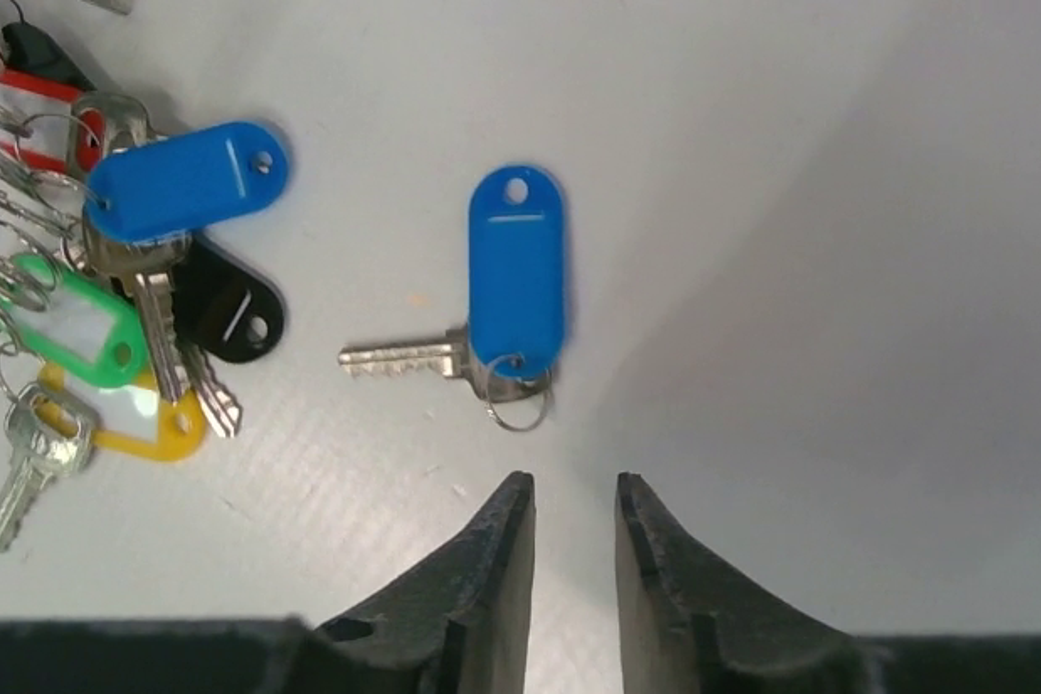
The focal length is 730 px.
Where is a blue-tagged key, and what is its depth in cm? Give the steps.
Pixel: (200, 177)
Edge pixels: (86, 210), (287, 156)
Size in the image = sqrt((287 - 86)^2 + (210 - 156)^2) = 208 px
Actual size: about 5.0 cm
Distance from the camera = focal length * actual size / size in the image = 730 * 5.0 / 208 = 17.5 cm
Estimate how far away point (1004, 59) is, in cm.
15.0
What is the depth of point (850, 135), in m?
0.156
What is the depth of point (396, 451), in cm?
17.6
